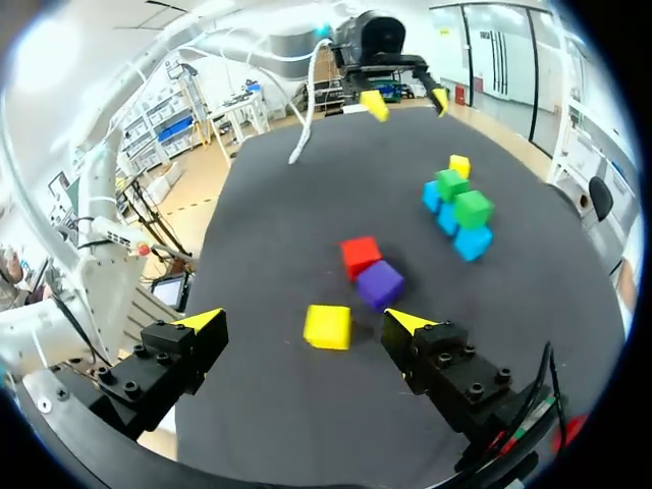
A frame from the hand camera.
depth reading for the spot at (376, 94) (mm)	210
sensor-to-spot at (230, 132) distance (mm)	3419
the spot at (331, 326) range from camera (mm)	155
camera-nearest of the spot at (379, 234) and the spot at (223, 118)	spot at (379, 234)
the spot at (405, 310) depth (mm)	179
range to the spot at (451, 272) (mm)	191
